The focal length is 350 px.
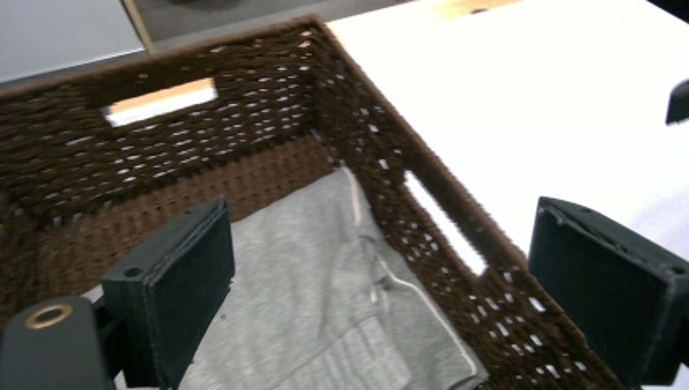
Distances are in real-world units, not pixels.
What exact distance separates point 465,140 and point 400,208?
0.165m

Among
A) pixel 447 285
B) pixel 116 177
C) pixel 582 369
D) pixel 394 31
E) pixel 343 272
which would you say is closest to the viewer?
pixel 582 369

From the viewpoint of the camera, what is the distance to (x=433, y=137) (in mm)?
376

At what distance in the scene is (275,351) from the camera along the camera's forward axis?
0.229m

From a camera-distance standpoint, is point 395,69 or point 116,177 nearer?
point 116,177

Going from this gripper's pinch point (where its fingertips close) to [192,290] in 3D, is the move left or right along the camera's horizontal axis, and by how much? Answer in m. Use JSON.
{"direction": "left", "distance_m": 0.042}

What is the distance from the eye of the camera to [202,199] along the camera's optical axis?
1.007 feet

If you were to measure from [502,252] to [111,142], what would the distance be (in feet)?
0.924

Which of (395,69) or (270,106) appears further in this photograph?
(395,69)

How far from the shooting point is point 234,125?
317 millimetres

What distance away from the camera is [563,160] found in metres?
0.368

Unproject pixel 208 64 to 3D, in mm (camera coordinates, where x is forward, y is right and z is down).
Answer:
(262, -102, -98)

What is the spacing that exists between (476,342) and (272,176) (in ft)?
0.702

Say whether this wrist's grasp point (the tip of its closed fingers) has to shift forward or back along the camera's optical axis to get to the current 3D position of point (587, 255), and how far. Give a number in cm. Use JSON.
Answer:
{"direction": "back", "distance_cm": 3.9}

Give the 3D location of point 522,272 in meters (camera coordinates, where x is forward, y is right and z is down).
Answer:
(0.165, 0.083, 0.036)

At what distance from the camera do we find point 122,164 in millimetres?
285

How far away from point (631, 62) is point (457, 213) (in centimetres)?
46.9

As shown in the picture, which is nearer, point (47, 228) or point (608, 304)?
point (608, 304)

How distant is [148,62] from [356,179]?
0.177m

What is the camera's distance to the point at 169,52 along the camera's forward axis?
245mm

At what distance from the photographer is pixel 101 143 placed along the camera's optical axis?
10.38 inches

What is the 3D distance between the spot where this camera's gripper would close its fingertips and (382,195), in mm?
161

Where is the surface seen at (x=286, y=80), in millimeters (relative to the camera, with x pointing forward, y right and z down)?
(306, -51, -100)

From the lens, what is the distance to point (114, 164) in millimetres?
282

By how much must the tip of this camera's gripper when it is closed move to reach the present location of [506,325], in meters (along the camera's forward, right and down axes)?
(0.081, 0.080, 0.065)

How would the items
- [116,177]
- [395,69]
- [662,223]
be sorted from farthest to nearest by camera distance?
[395,69] → [662,223] → [116,177]

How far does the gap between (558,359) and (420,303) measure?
94 millimetres
